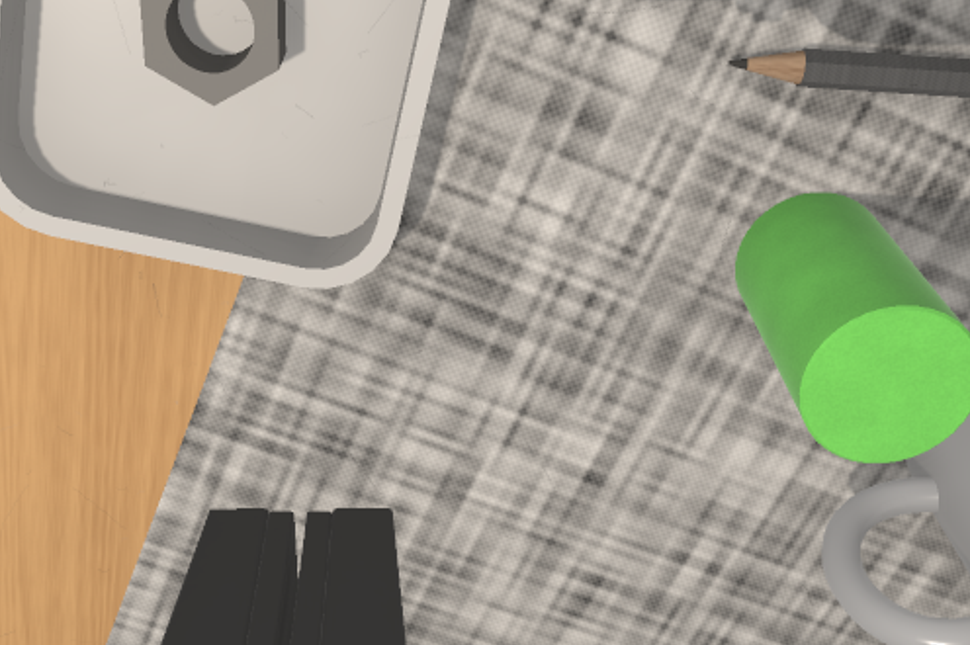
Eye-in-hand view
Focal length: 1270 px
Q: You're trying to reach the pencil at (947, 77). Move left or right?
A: right
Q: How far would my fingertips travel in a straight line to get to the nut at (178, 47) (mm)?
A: 221mm
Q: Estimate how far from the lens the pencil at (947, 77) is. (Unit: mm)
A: 313mm
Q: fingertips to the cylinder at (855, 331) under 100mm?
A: nope
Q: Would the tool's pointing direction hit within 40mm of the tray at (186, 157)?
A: nope
